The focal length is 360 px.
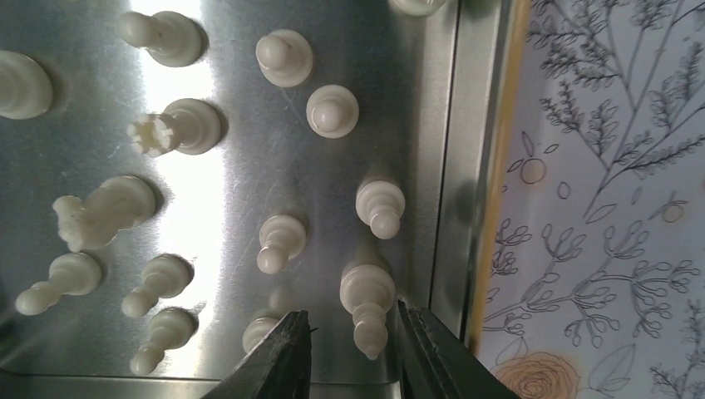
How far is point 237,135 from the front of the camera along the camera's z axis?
0.113 metres

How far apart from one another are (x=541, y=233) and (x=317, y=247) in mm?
81

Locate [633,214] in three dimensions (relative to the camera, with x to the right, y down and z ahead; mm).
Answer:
(100, 4, 127)

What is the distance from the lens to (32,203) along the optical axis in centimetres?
12.1

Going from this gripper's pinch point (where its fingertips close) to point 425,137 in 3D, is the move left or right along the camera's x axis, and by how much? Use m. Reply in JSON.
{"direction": "right", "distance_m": 0.021}

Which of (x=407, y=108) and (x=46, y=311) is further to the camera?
(x=46, y=311)

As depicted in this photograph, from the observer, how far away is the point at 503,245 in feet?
0.427

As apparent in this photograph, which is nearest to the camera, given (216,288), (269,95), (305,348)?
(305,348)

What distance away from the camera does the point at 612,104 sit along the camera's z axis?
0.115 m

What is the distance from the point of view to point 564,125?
4.63 inches

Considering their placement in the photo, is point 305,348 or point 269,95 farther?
point 269,95

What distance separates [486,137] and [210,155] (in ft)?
0.287

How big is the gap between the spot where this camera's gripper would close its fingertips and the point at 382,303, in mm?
26

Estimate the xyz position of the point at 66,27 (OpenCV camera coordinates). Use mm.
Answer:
(-85, -52, 104)

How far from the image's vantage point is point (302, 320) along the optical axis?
0.086 meters

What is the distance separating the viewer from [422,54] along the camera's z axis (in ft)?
0.346

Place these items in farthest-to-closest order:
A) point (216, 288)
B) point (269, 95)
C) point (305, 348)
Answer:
1. point (216, 288)
2. point (269, 95)
3. point (305, 348)

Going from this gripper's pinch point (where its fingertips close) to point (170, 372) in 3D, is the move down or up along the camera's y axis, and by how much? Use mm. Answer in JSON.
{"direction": "down", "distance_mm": 34}

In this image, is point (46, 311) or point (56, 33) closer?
point (56, 33)

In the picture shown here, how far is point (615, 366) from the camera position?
5.74 inches

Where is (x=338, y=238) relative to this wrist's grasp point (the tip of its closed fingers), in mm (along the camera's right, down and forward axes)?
(-7, -21, 28)

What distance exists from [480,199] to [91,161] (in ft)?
0.419

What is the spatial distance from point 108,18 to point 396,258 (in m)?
0.116

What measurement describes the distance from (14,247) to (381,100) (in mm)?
139

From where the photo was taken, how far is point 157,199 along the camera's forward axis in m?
0.120

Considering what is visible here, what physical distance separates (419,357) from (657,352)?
0.133m

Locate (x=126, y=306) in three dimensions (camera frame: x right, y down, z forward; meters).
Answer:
(-0.071, 0.032, 0.110)
